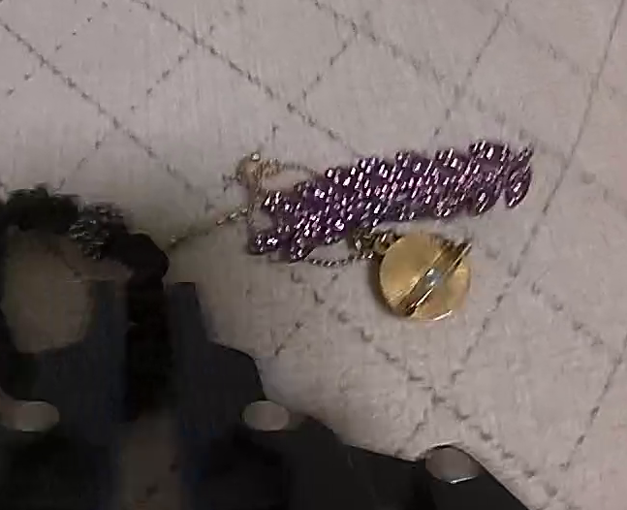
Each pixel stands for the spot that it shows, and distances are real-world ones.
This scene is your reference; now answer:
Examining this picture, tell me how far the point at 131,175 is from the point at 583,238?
116 millimetres

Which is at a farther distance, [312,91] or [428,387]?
[312,91]

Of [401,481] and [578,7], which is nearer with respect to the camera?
[401,481]

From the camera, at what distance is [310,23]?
16.1cm

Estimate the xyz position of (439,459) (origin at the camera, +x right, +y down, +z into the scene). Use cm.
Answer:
(1.9, 2.9, 8.1)

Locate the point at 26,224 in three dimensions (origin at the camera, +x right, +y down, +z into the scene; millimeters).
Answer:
(-70, -6, 134)

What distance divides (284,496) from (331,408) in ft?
0.172

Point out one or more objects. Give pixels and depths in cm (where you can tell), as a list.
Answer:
- gold pendant [425, 276]: 13.0 cm
- purple bead necklace [399, 199]

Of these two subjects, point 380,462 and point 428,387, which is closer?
point 380,462

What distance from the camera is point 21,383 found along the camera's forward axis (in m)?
0.119

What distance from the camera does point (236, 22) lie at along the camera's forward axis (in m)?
0.161

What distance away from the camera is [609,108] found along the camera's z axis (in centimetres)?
15.3

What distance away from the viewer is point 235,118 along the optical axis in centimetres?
14.9

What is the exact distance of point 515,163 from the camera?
0.435 feet

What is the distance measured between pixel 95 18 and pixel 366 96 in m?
0.085

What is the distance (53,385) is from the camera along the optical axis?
83 millimetres

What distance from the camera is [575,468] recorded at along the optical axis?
12.0cm
